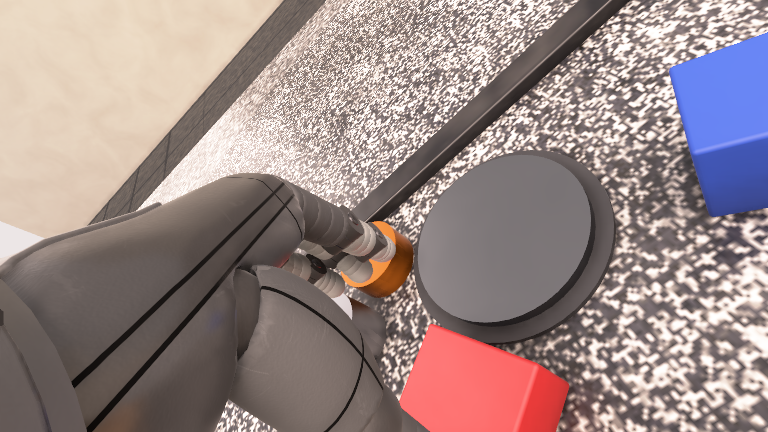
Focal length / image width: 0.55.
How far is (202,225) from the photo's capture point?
77 mm

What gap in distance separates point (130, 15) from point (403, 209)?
189.89 inches

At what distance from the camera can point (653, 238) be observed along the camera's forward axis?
214mm

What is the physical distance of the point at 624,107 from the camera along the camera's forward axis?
259mm

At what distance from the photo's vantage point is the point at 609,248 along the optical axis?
0.725 feet

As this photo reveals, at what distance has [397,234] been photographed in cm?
30.7

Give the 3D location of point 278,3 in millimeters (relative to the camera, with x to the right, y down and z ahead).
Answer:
(-1077, -2170, 4380)

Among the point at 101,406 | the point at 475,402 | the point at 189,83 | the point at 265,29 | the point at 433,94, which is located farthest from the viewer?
the point at 189,83

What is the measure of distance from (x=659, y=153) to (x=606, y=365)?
0.12 meters

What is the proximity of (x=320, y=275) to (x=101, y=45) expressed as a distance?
507.4cm

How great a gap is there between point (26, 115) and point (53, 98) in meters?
0.33

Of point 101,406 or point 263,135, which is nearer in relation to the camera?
point 101,406

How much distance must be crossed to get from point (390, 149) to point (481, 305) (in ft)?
0.63

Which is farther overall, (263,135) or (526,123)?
(263,135)

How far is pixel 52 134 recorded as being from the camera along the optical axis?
4.49 meters

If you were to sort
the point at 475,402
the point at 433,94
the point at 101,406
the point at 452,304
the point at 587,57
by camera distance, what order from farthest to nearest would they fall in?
the point at 433,94 > the point at 587,57 > the point at 452,304 > the point at 475,402 > the point at 101,406

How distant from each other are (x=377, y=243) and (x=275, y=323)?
0.10 m

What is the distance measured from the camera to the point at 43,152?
4.57 m

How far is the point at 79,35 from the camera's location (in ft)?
13.24

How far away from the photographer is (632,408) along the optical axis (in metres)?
0.19

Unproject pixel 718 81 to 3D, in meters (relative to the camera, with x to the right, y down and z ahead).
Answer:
(0.136, -0.054, 0.174)

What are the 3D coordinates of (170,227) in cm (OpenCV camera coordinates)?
(-3.6, 0.2, 7.2)

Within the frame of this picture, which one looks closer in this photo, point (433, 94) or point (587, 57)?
point (587, 57)
